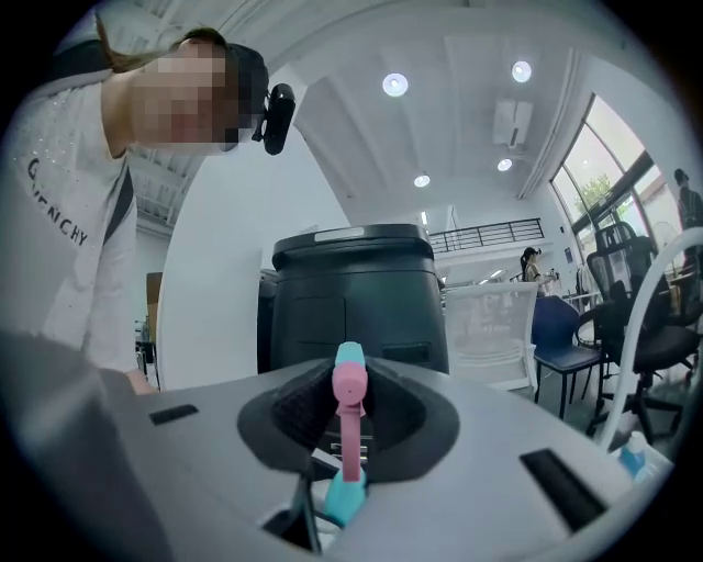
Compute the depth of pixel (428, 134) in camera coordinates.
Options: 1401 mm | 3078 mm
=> 3078 mm
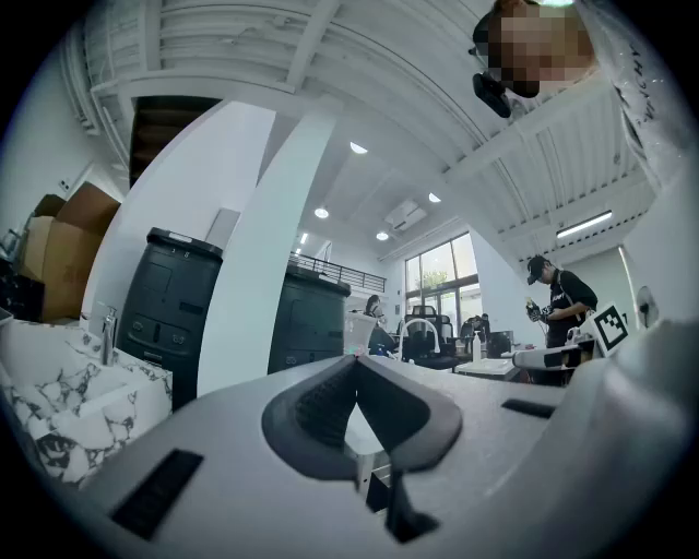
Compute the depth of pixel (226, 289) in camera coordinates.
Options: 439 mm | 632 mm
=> 439 mm
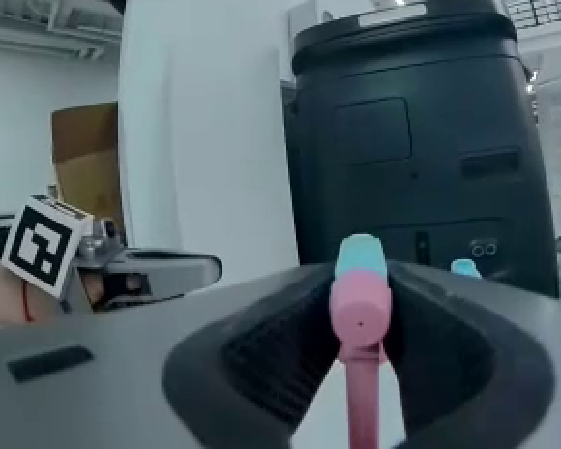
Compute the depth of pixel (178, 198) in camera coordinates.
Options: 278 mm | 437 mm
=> 437 mm
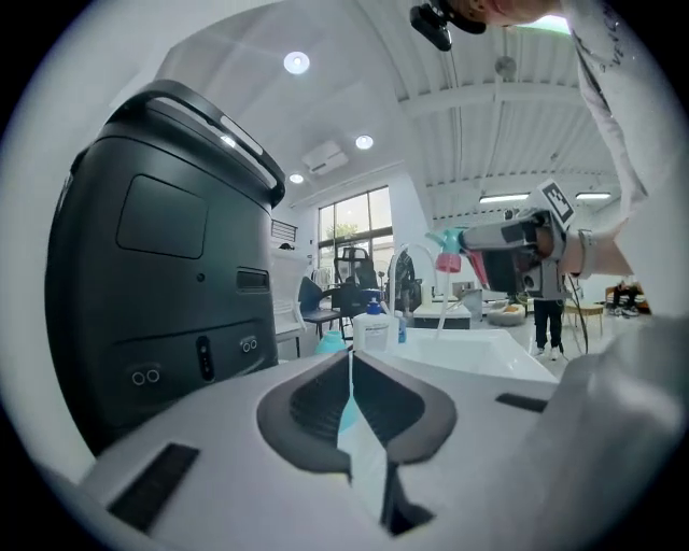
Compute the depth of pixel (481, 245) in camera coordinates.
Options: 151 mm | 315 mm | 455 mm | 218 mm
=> 151 mm
